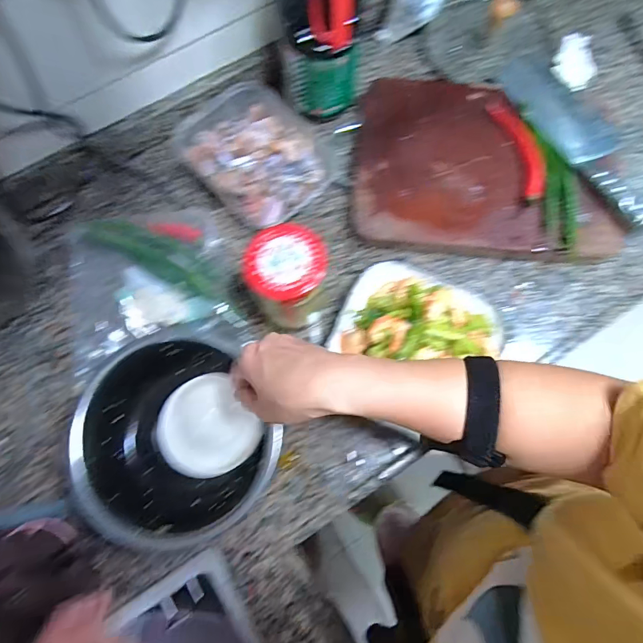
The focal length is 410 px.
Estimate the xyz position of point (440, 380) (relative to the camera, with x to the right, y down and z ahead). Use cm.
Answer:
(8.2, 4.1, 28.4)

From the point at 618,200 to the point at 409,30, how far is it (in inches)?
16.34

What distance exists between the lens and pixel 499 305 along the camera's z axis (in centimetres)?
55.2

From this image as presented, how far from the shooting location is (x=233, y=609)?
468 millimetres

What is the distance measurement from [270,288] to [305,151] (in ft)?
0.835

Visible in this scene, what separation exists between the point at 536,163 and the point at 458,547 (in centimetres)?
49.7

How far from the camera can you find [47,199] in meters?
0.548

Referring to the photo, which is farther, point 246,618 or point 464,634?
point 246,618

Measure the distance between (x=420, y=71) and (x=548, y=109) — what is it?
20.8 centimetres

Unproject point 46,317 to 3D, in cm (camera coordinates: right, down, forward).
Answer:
(-37.6, -0.5, 56.2)

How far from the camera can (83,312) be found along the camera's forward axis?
54.0cm

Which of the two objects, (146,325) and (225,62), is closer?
(146,325)

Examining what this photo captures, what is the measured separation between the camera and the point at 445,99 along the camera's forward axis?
0.606 metres

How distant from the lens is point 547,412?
0.857 ft

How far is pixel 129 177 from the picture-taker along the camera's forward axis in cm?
60.4

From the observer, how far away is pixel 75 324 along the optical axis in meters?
0.536

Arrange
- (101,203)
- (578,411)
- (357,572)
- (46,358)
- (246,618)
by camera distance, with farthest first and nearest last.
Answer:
(357,572) > (101,203) > (46,358) > (246,618) > (578,411)

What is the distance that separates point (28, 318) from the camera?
0.560m

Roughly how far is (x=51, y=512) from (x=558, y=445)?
556 millimetres

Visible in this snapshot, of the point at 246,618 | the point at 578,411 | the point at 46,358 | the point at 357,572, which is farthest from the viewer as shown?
the point at 357,572

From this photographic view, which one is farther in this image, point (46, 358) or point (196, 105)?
point (196, 105)

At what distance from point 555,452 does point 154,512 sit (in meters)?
0.419

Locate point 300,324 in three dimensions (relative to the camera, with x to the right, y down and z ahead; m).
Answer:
(-0.027, 0.004, 0.527)
